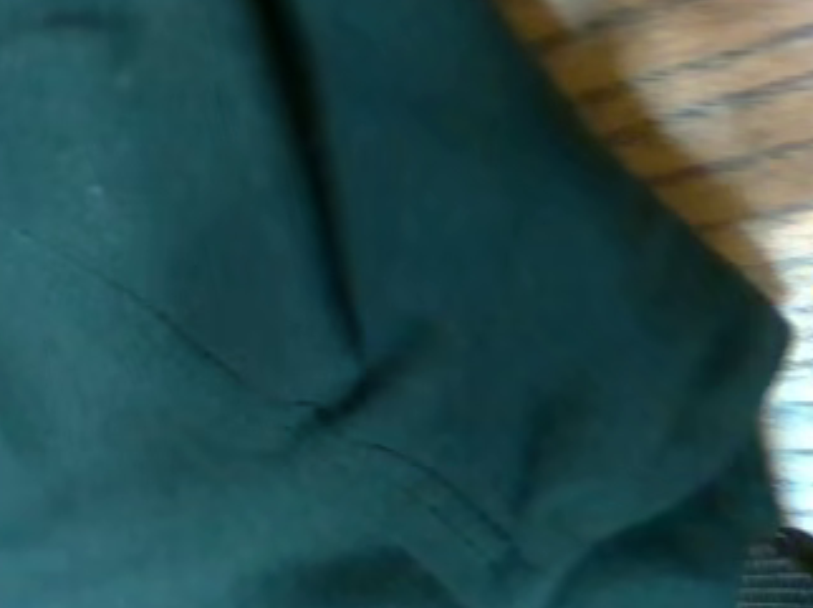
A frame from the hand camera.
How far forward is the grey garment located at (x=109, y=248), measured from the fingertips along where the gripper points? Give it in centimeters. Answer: about 6.9 cm
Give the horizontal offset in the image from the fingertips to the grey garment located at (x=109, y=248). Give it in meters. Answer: left 0.047 m
